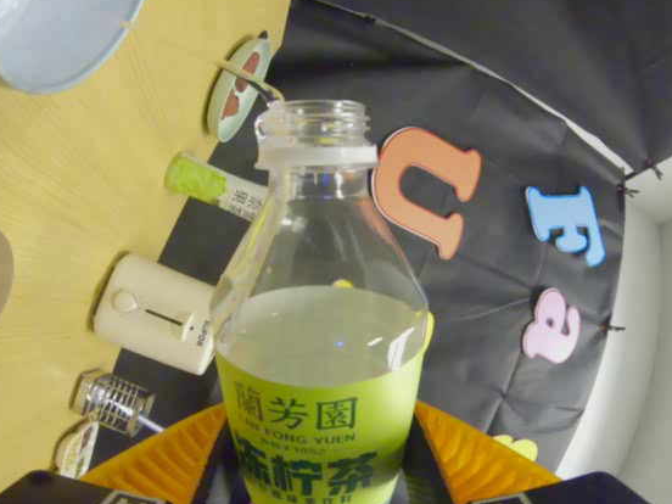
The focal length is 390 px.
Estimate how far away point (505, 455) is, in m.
0.090
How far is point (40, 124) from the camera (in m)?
0.211
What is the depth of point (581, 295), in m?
1.038
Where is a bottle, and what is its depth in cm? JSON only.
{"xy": [322, 324], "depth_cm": 9.3}
